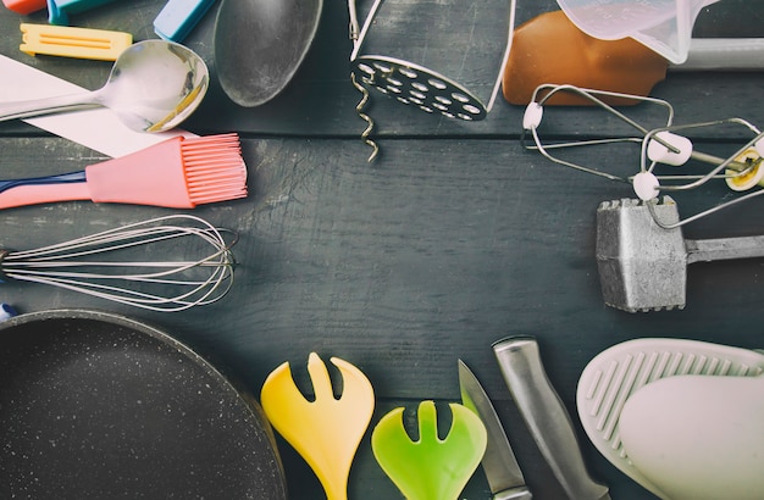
Q1. Give me the direct distance from the mallet metal head at (641,255) to the kitchen utensil at (73,42). Use a full sentence.
A1. Taking depth into account, the mallet metal head at (641,255) and the kitchen utensil at (73,42) are 371 millimeters apart.

Q2. How far does the mallet metal head at (641,255) lie from the point of view of this shot? Use a full sentence.
A2. The mallet metal head at (641,255) is at a depth of 591 millimeters.

Q3. What distance separates the spot at (684,322) from the camera? Use a full sentence.
A3. The distance between the lens and the spot at (684,322) is 633 millimeters.

